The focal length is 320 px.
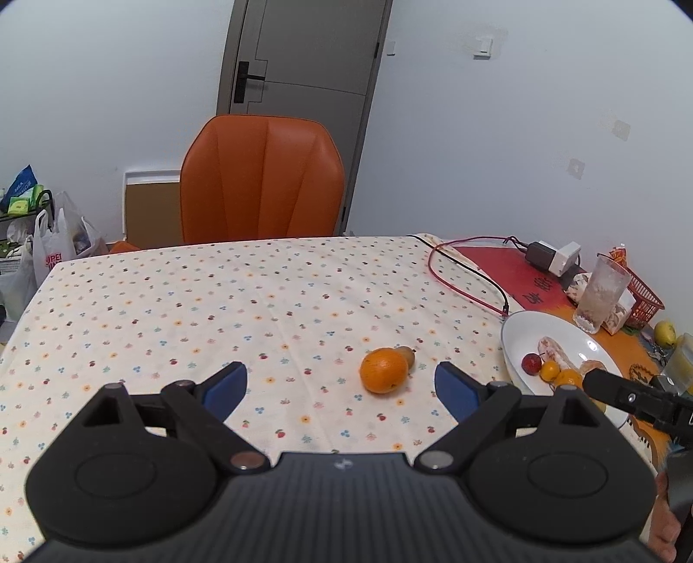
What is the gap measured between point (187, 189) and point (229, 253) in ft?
1.54

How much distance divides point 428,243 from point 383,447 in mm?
450

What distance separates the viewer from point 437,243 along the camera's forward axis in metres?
0.61

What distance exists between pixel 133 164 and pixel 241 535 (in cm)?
190.1

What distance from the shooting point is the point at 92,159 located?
1.25 meters

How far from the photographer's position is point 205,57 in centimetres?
123.9

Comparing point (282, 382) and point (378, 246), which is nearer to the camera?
point (282, 382)

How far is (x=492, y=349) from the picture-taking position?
14.53 inches

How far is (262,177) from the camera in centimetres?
92.5

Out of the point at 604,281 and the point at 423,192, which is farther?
the point at 423,192

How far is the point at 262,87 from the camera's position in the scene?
145.3 cm

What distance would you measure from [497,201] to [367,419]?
104.2 cm

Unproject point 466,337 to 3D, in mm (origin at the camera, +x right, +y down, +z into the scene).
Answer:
(156, 60, 383)

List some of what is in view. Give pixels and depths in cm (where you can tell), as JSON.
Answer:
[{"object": "red cable", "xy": [462, 292]}, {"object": "orange chair", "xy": [262, 182], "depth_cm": 93.2}, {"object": "small brown kiwi", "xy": [406, 354], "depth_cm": 30.8}, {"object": "glass", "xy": [602, 292]}, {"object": "red basket", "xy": [646, 295]}, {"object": "charger", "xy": [552, 256], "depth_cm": 59.0}]

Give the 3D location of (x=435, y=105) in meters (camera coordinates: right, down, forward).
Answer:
(0.422, -0.836, 1.254)

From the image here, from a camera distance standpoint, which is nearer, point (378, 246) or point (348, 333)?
point (348, 333)

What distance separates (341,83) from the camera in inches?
62.97

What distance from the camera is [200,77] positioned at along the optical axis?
129.5 centimetres
